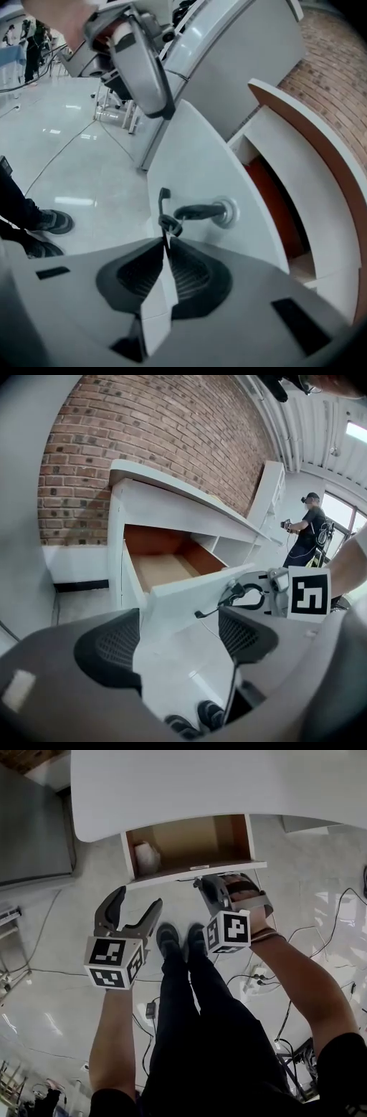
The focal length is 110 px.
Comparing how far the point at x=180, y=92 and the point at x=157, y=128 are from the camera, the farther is the point at x=157, y=128.
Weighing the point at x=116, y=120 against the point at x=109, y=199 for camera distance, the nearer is the point at x=109, y=199.
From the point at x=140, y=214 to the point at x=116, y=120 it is one hundred twenty-four centimetres.
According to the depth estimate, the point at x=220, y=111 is fifty-eight centimetres from the camera.
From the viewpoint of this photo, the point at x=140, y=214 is sixty-five centimetres away.
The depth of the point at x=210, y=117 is sixty centimetres.
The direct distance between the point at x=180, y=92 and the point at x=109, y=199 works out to seventy-three centimetres.
